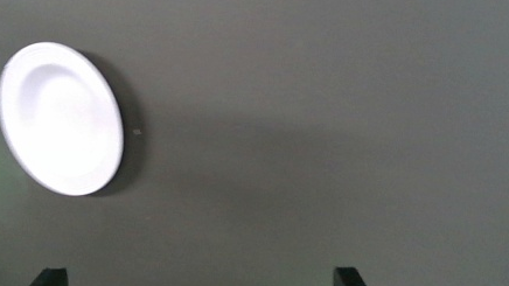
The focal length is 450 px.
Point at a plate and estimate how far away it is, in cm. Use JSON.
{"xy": [58, 111], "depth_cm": 64.7}
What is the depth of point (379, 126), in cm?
47.8
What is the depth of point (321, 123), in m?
0.504
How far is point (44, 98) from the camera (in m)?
0.651
